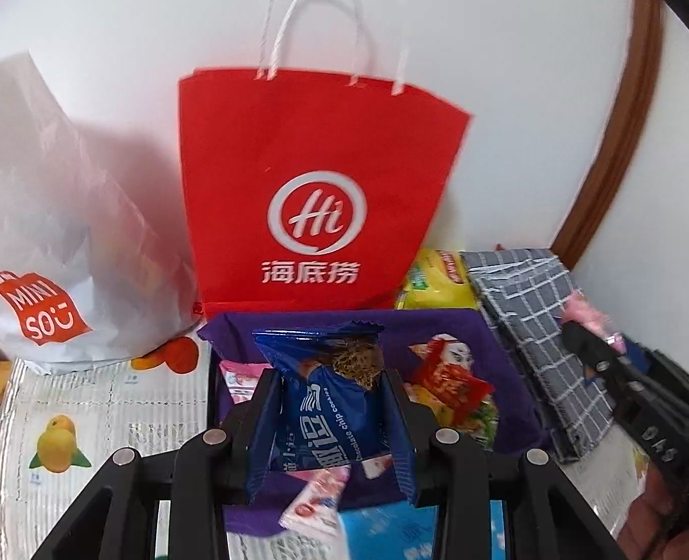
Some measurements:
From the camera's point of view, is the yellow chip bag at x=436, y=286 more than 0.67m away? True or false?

false

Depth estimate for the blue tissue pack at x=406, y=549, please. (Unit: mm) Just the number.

148

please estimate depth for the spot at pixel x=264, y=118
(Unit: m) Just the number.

0.194

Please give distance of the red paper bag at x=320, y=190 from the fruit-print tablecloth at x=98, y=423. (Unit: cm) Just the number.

31.2

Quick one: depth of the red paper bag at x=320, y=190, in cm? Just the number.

24.9

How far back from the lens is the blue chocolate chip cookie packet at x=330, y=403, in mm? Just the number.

104

